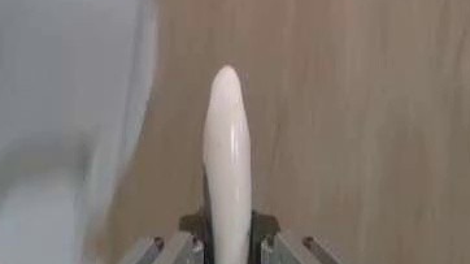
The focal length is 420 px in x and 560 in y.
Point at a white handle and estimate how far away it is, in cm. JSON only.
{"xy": [226, 142], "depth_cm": 18.1}
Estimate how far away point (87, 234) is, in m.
0.282
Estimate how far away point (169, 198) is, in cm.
54.9
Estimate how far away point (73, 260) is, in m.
0.272
